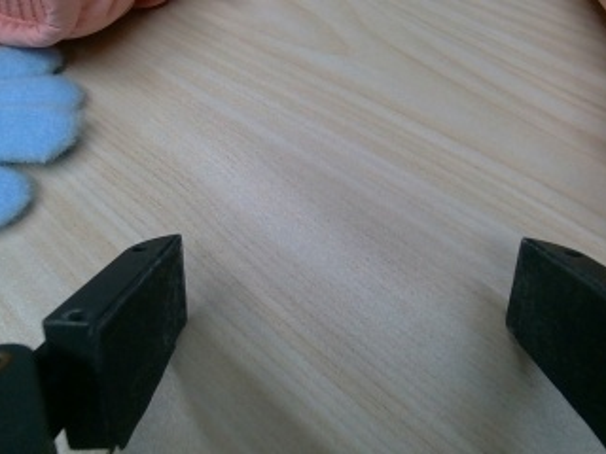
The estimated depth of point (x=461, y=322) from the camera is ten centimetres.
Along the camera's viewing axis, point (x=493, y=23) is sixteen centimetres out.
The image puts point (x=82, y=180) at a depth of twelve centimetres.
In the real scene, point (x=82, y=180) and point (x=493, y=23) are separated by sixteen centimetres, point to point.
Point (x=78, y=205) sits twelve centimetres from the camera.
